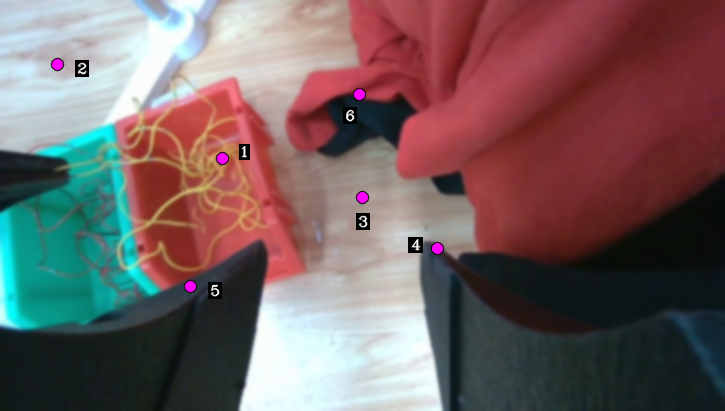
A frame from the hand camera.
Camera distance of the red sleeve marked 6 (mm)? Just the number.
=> 306
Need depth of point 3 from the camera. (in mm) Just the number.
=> 367
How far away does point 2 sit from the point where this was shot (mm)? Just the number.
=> 454
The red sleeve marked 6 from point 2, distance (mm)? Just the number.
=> 412
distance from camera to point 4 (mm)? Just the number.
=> 132
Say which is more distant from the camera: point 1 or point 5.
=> point 1
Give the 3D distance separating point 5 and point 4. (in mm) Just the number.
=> 81
